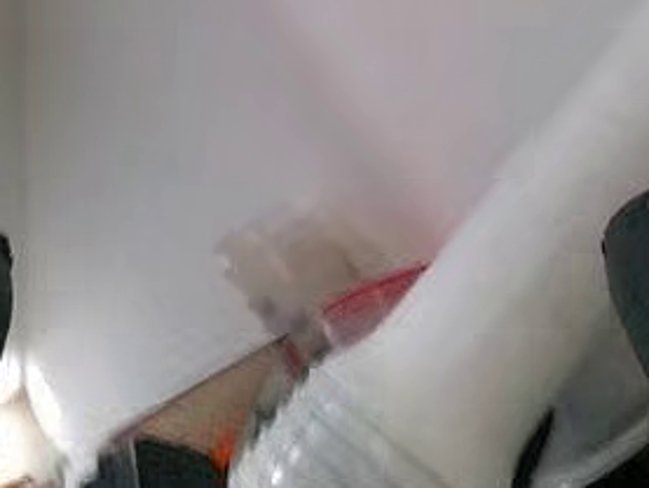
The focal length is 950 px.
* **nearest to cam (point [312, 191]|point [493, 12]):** point [493, 12]
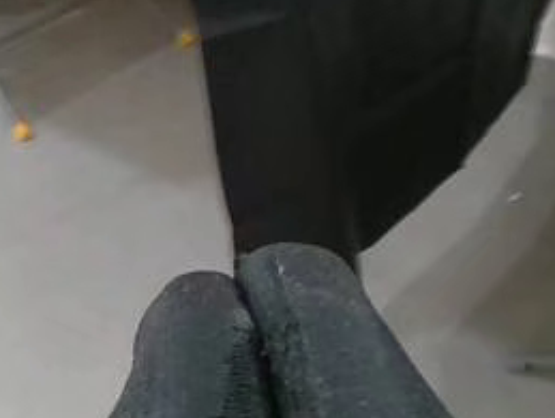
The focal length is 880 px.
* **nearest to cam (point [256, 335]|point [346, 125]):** point [256, 335]
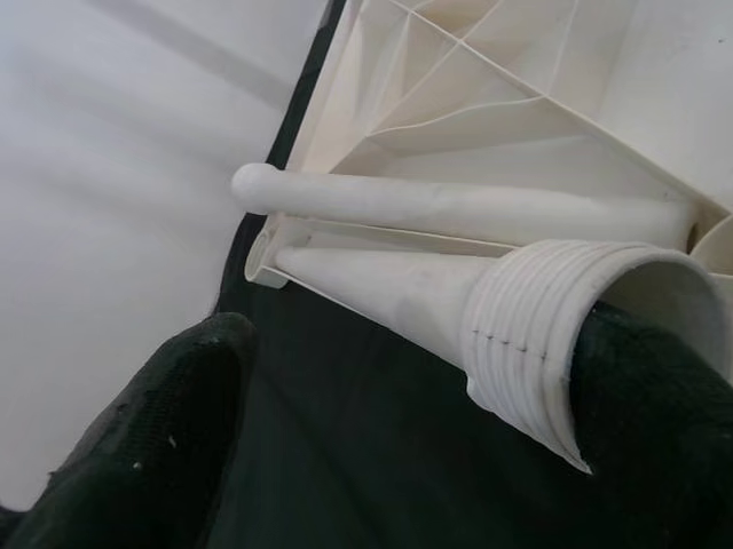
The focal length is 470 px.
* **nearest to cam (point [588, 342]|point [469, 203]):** point [588, 342]
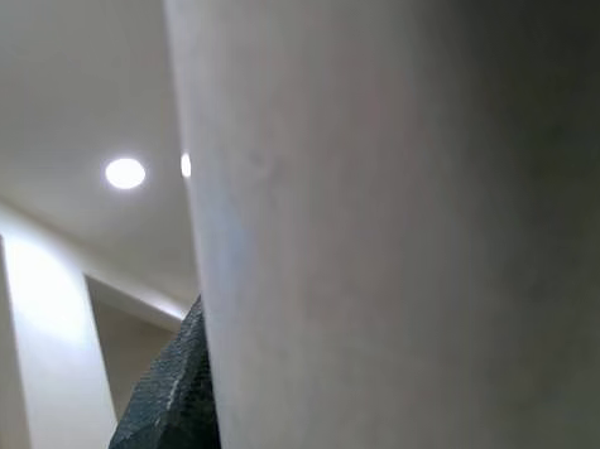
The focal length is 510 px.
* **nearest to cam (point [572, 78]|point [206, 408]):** point [572, 78]
